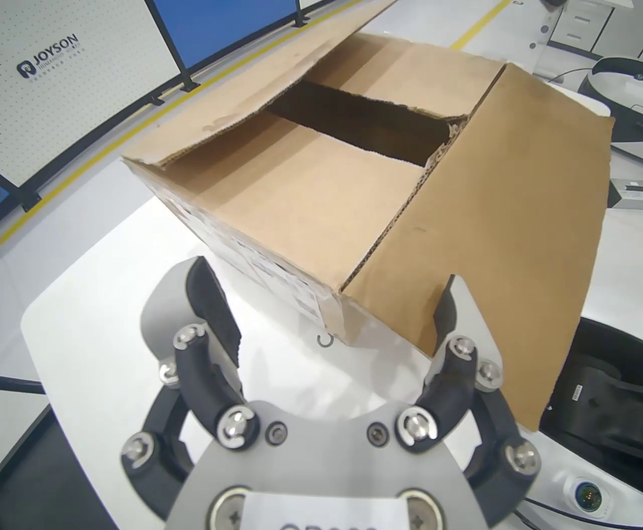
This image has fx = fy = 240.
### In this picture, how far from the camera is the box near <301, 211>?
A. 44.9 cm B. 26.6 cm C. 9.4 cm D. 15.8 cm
D

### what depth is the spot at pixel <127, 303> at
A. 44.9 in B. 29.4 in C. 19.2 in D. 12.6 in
D

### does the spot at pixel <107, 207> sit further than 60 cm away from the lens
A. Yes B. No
A

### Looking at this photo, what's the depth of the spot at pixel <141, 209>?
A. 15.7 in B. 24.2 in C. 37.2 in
A

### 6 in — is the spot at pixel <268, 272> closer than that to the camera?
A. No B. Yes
A

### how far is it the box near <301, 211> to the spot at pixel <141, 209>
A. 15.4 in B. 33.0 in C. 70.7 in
A

